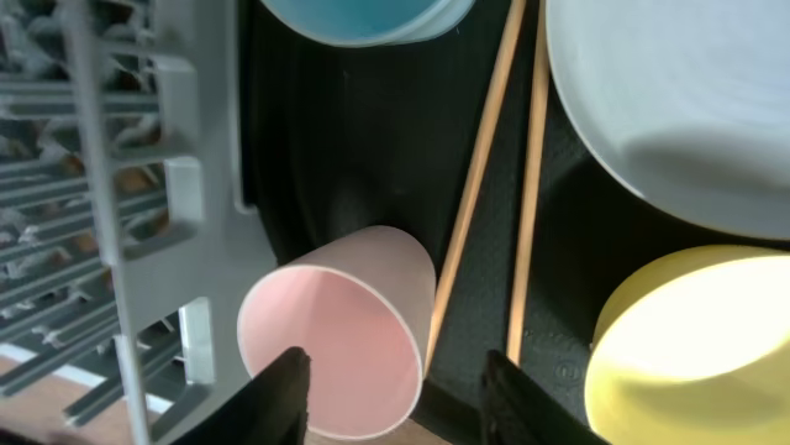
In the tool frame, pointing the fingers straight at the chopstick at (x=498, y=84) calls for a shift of 4.8 cm right and 5.2 cm up.
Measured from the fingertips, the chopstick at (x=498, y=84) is 14.0 cm away.
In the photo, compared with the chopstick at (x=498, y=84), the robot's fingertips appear lower.
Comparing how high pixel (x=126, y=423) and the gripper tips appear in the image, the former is lower.
